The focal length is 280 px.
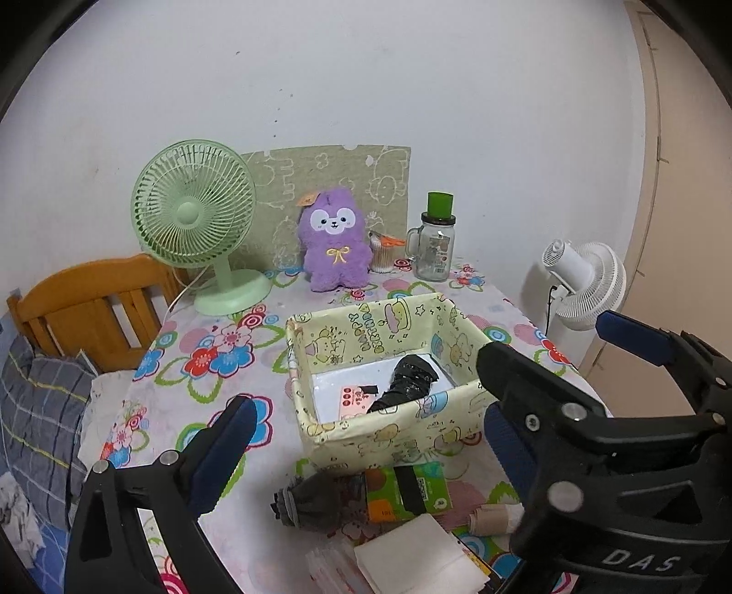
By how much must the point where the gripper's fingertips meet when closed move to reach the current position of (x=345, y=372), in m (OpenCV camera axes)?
(-0.029, 0.032, 0.225)

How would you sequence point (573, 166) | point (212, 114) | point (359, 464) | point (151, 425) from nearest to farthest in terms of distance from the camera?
point (359, 464) < point (151, 425) < point (212, 114) < point (573, 166)

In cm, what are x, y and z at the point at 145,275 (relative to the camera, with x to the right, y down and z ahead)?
(-55.7, -11.0, 53.4)

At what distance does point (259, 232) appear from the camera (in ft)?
1.963

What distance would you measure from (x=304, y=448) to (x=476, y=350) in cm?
19.7

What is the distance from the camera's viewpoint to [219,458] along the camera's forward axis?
76 millimetres

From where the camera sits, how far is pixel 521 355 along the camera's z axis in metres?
0.084

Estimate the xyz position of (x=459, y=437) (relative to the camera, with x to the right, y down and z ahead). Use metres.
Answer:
(0.095, 0.123, 0.267)

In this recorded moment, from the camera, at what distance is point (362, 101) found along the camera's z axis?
47.6 cm

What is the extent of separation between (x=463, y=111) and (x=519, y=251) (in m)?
0.457

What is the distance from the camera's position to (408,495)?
211 millimetres

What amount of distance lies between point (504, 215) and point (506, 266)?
0.167 meters

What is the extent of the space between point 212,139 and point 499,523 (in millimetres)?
781

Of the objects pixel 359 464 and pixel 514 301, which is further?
pixel 514 301

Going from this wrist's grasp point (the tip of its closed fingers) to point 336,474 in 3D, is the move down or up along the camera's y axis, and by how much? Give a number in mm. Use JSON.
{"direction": "down", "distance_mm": 109}

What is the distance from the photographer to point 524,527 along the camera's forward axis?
4.0cm

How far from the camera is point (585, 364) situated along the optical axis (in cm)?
113.8

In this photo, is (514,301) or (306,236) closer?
(306,236)

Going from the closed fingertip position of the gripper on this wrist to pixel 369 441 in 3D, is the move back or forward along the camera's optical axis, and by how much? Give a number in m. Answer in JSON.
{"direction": "forward", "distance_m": 0.076}

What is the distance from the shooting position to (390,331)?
13.80 inches

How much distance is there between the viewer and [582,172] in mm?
647

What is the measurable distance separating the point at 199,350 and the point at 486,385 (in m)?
0.446

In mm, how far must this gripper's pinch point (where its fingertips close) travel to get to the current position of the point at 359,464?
137

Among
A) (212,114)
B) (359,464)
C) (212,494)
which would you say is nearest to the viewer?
(212,494)

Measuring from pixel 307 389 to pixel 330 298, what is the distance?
29.7 cm

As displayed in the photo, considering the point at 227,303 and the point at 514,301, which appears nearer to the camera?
the point at 227,303

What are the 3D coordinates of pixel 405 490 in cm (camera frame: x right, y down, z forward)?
(3.2, 15.1, 21.5)
